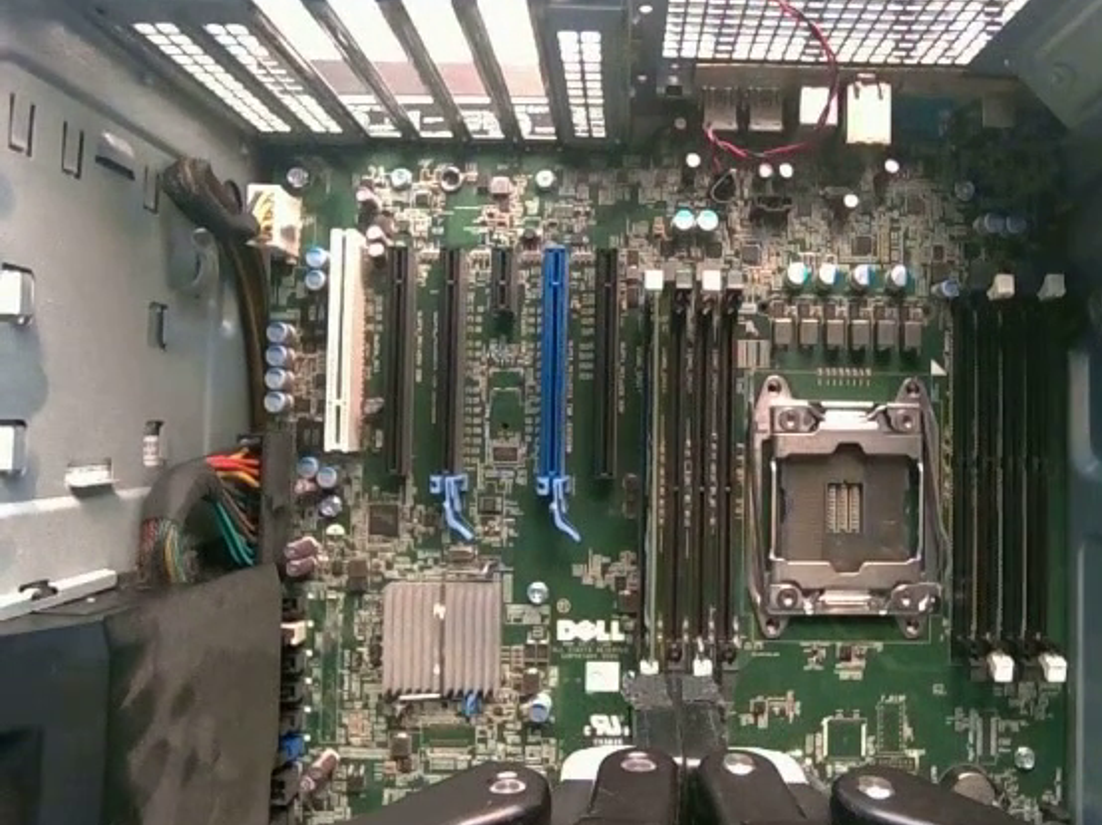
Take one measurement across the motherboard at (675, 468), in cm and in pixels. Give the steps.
Real span ~ 30.6 cm
Edges: (296, 477), (1062, 460)
Span in the image = sqrt((1062 - 296)**2 + (477 - 460)**2) = 766 px
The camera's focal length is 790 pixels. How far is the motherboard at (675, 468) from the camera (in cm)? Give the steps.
Depth = focal length * real span / span in the image = 790 * 30.6 / 766 = 31.6 cm
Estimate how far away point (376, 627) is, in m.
0.31
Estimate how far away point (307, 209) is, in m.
0.32
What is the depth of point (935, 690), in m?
0.31
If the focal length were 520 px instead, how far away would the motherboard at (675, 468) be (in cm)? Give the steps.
Depth = focal length * real span / span in the image = 520 * 30.6 / 766 = 20.8 cm
